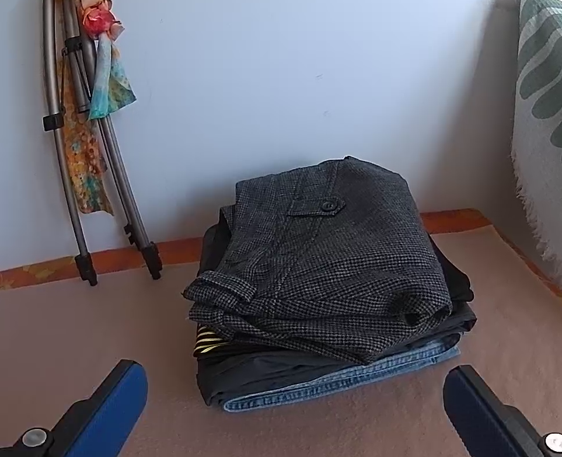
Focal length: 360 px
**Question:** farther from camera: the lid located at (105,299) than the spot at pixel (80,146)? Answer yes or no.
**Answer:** not found

**Question:** What distance is the grey tweed pants located at (324,251) from the camera at? In cm, please. Round it.
**Answer:** 30 centimeters

**Question:** the depth at the spot at pixel (489,231)? In cm, please. Round it.
**Answer:** 52 centimeters

**Question:** Checking: how far is the spot at pixel (374,251) from my camera right now? In cm, please. Round it.
**Answer:** 28 centimeters

